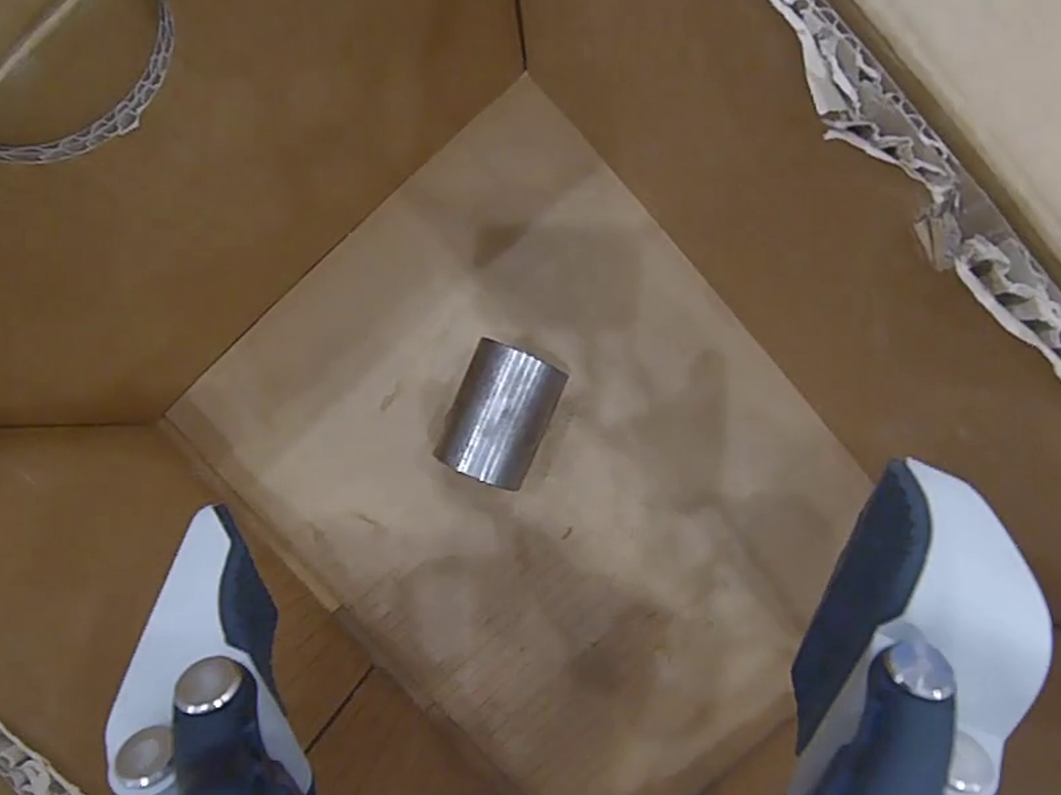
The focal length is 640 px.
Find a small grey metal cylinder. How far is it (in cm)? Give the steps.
Pixel: (501, 410)
Opposite edges: (472, 479), (527, 351)
Apparent span = sqrt((527 - 472)^2 + (479 - 351)^2) = 139 px
Physical span: about 5.3 cm
Distance from the camera = focal length * physical span / apparent span = 640 * 5.3 / 139 = 24.4 cm
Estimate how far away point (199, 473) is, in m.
0.27
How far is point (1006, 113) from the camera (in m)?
0.12
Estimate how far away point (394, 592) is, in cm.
27.8
